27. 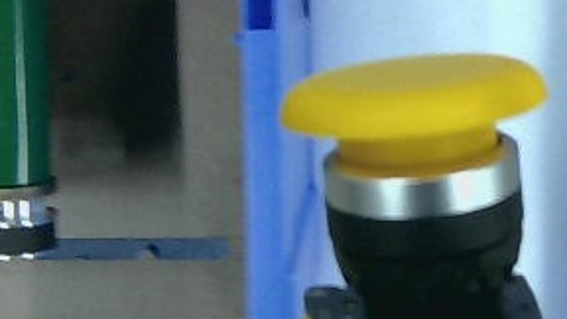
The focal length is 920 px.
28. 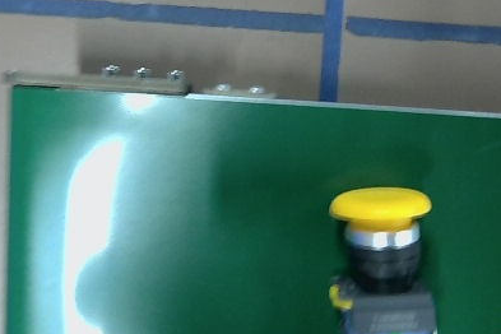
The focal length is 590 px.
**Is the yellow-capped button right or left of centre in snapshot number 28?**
right

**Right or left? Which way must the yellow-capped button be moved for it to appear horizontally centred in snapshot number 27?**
left

